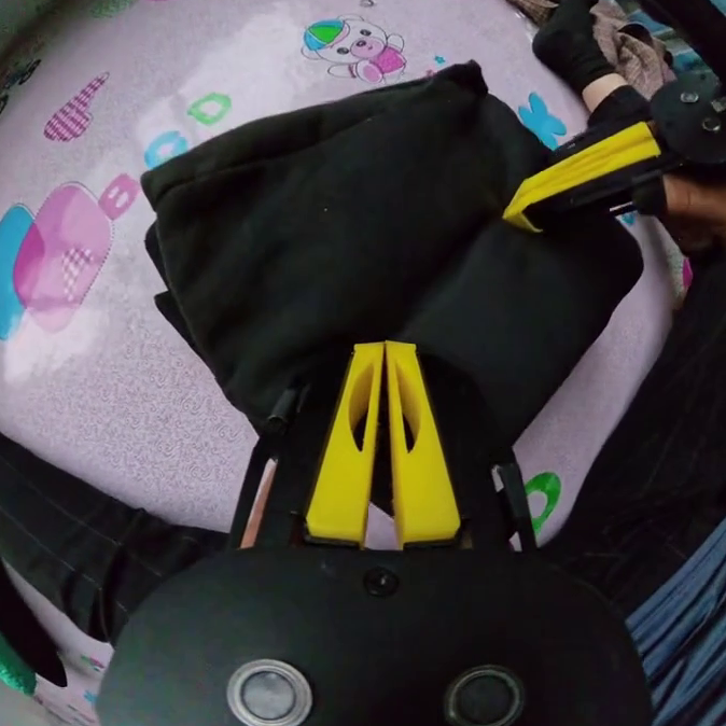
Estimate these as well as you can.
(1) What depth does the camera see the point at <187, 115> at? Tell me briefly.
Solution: In this image, the depth of the point at <187, 115> is roughly 20.7 centimeters.
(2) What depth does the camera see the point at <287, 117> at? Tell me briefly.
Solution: In this image, the depth of the point at <287, 117> is roughly 16.3 centimeters.
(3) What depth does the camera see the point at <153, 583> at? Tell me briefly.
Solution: In this image, the depth of the point at <153, 583> is roughly 15.7 centimeters.
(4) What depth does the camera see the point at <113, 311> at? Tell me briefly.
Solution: In this image, the depth of the point at <113, 311> is roughly 21.7 centimeters.
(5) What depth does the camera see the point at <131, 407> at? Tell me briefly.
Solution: In this image, the depth of the point at <131, 407> is roughly 22.9 centimeters.
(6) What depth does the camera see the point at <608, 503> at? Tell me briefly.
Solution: In this image, the depth of the point at <608, 503> is roughly 26.7 centimeters.
